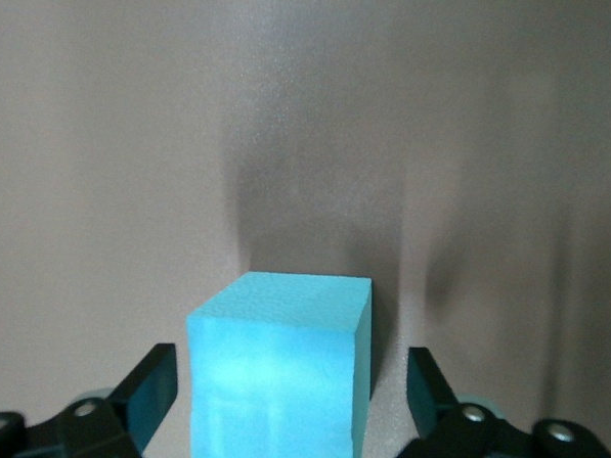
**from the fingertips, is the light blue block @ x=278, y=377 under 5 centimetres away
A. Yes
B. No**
A. Yes

